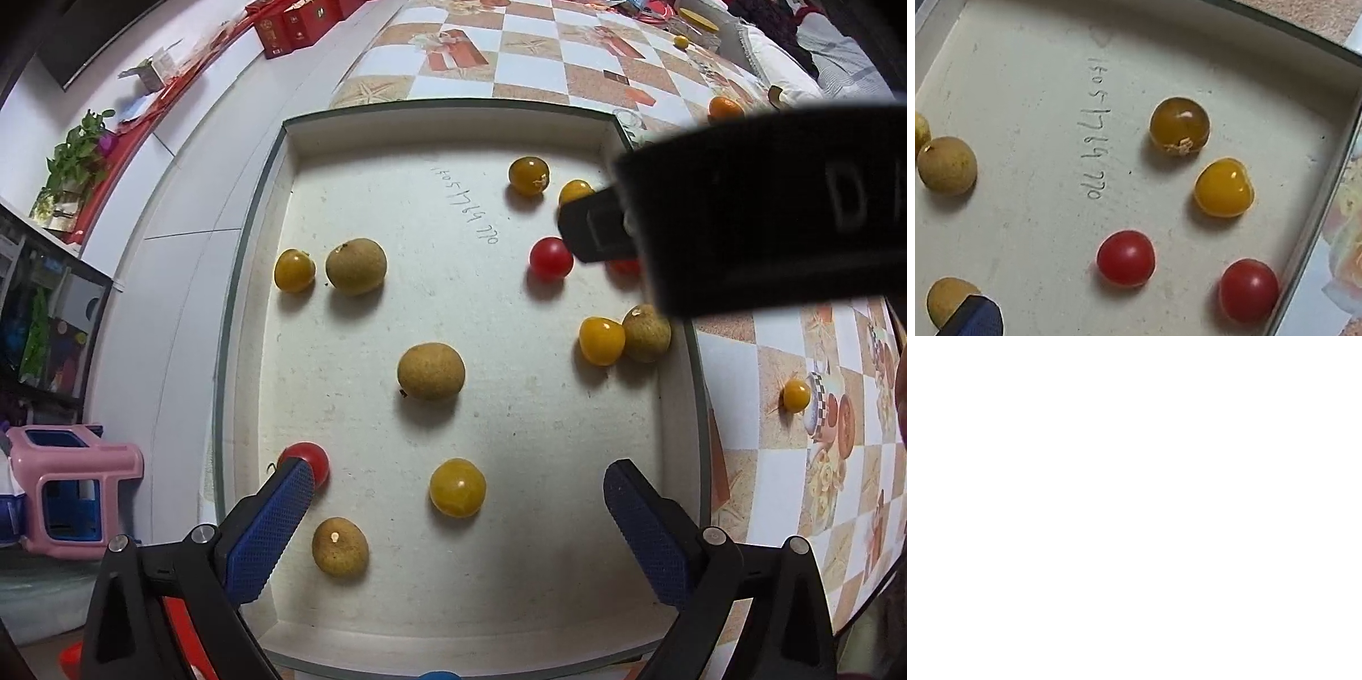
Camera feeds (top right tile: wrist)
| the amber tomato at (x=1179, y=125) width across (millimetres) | 23 |
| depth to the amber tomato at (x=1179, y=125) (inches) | 6.6 |
